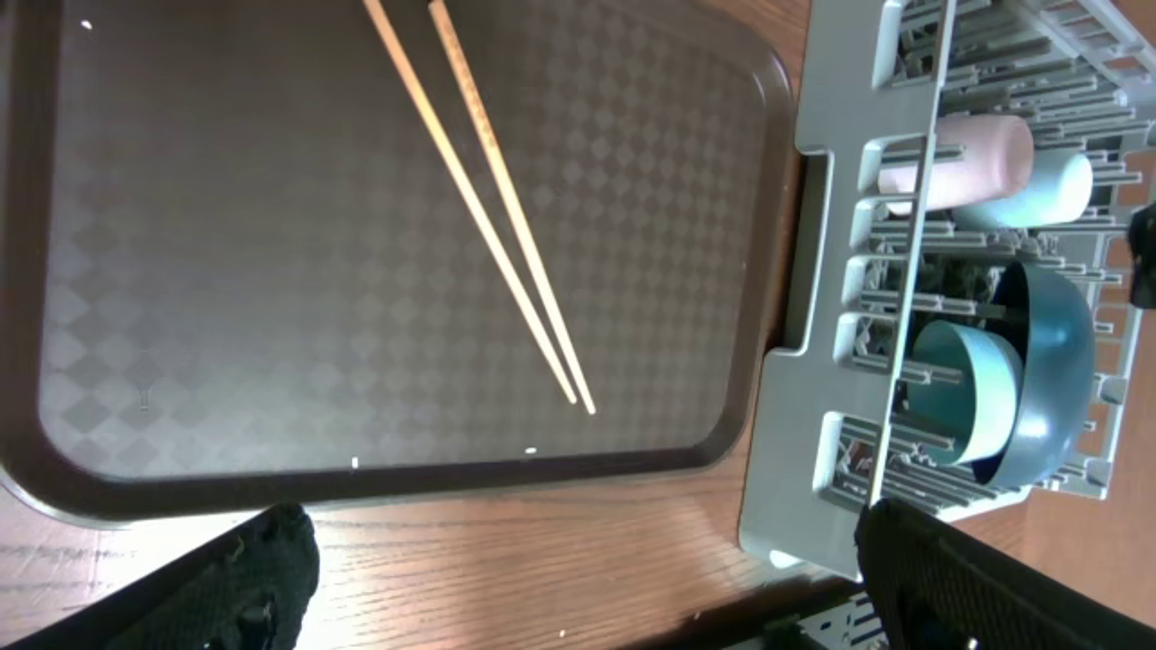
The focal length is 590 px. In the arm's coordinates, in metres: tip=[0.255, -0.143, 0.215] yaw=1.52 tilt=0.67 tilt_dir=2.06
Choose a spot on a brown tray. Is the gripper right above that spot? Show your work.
Brown tray: at (262, 327)
Where the gripper would land: (315, 342)
Gap right in the image ≈ -0.022 m
Gap up in the image ≈ 0.009 m
Image right, in the arm's axes = (cos(yaw), sin(yaw)) = (cos(1.52), sin(1.52)) = (0.051, 0.999)
Image up, in the arm's axes = (-sin(yaw), cos(yaw)) = (-0.999, 0.051)
Move = gap right * image right + gap up * image up = -0.022 * (0.051, 0.999) + 0.009 * (-0.999, 0.051) = (-0.010, -0.022) m
Goal = tip + move = (0.255, -0.143) + (-0.010, -0.022) = (0.245, -0.165) m
Length of the move = sqrt((-0.010)^2 + (-0.022)^2) = 0.024 m
Lined up (within 0.02 m)? 0.024 >= 0.02, so no
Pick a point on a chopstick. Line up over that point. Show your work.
Chopstick: at (472, 89)
Where the gripper would land: (315, 342)
Gap right in the image ≈ 0.080 m
Gap up in the image ≈ 0.127 m
Image right, in the arm's axes = (cos(yaw), sin(yaw)) = (cos(1.52), sin(1.52)) = (0.051, 0.999)
Image up, in the arm's axes = (-sin(yaw), cos(yaw)) = (-0.999, 0.051)
Move = gap right * image right + gap up * image up = 0.080 * (0.051, 0.999) + 0.127 * (-0.999, 0.051) = (-0.123, 0.086) m
Goal = tip + move = (0.255, -0.143) + (-0.123, 0.086) = (0.132, -0.057) m
Length of the move = sqrt((-0.123)^2 + 0.086^2) = 0.150 m
Lined up already (within 0.02 m)? 0.150 >= 0.02, so no
